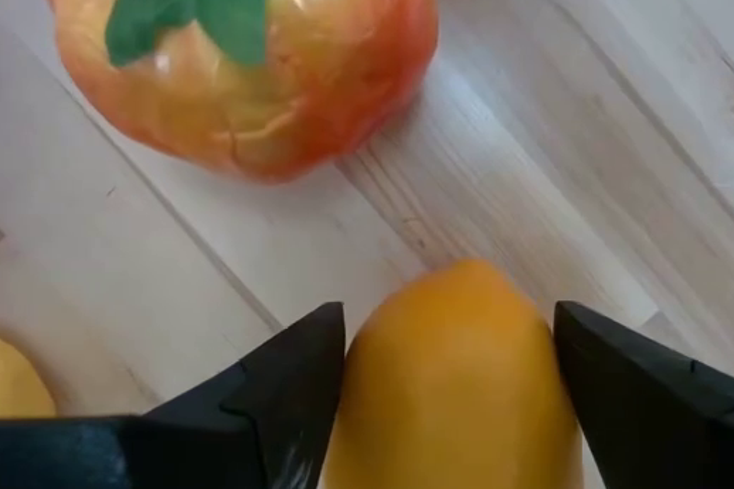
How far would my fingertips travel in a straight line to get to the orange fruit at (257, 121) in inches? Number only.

2.4

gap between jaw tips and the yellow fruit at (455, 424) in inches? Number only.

1.1

